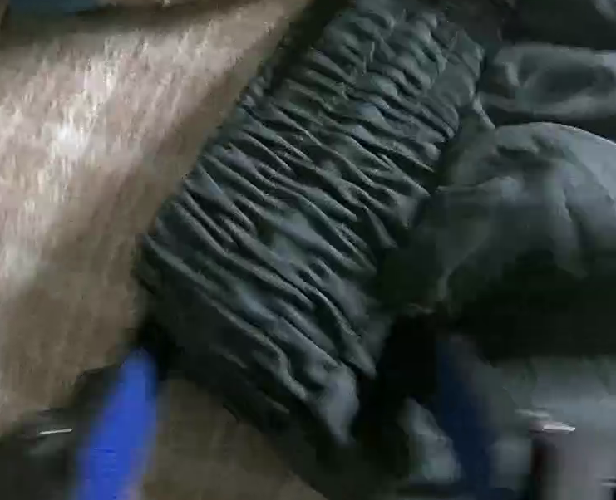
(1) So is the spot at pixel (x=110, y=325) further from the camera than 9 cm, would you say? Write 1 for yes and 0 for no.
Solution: 1
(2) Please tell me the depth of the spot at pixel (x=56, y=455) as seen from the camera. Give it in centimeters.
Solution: 7.2 cm
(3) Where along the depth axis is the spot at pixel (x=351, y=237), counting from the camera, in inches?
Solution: 4.8 in
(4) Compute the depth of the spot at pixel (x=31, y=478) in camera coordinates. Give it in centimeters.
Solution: 6.5 cm
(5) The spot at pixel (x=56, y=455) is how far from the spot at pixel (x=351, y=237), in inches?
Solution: 3.2 in
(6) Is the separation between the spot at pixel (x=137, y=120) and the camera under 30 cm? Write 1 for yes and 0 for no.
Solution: 1
